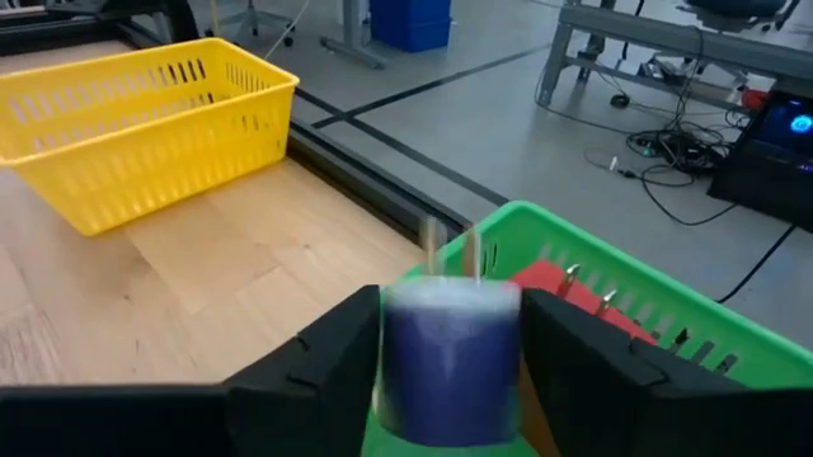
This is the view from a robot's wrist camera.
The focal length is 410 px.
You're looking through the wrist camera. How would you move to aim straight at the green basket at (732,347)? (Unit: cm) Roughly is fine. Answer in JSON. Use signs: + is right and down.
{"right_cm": 9, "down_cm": 2}
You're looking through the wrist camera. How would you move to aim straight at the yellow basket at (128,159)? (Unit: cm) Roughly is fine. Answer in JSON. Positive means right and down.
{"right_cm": -15, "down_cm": -2}
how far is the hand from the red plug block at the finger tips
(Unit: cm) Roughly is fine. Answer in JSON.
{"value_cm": 4}
